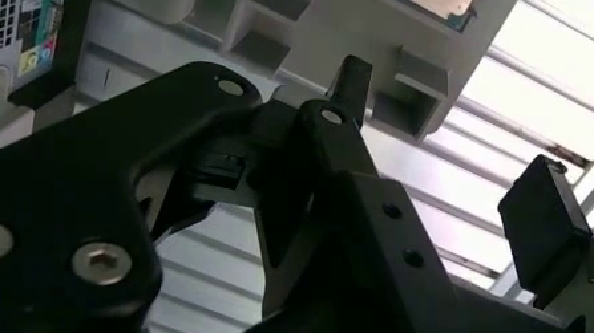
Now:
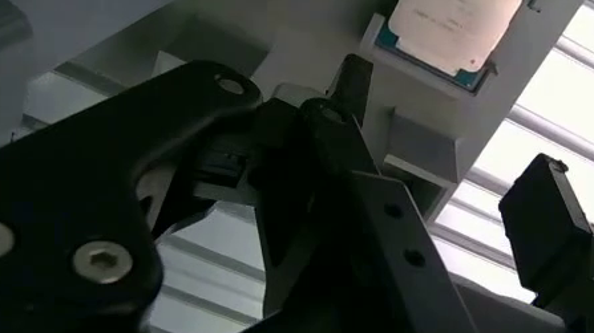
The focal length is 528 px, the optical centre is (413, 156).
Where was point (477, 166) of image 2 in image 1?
[465, 94]
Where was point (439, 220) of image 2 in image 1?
[435, 138]
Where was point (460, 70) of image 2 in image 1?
[450, 14]
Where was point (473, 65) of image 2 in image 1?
[460, 10]
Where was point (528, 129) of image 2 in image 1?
[502, 64]
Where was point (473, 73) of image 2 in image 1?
[460, 16]
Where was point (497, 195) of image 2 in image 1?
[480, 119]
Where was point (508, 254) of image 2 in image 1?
[490, 169]
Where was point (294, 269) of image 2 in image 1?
on the gripper
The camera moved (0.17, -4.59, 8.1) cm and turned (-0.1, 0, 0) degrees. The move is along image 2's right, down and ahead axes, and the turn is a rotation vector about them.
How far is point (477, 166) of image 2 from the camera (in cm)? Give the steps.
Same point in image 1: (465, 94)
Lens distortion: small
Without the rotation = (465, 94) rotated by (0.1, 0, 0) degrees = (465, 93)
Parallax in y = 93 - 166 = -73 px
Pixels from centre = 93 - 156 = -63 px
Depth = (focal length * move down - pixels from centre * move ahead) / parallax = (528 * (-4.59) - (-63) * 8.1) / (-73) = (-2423.52 - (-510.3)) / (-73) = -1913.22 / (-73) = 26.2 cm
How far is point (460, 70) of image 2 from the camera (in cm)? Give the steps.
Same point in image 1: (450, 14)
Lens distortion: small
Without the rotation = (450, 14) rotated by (0.1, 0, 0) degrees = (450, 13)
Parallax in y = 13 - 70 = -57 px
Pixels from centre = 13 - 156 = -143 px
Depth = (focal length * move down - pixels from centre * move ahead) / parallax = (528 * (-4.59) - (-143) * 8.1) / (-57) = (-2423.52 - (-1158.3)) / (-57) = -1265.22 / (-57) = 22.2 cm
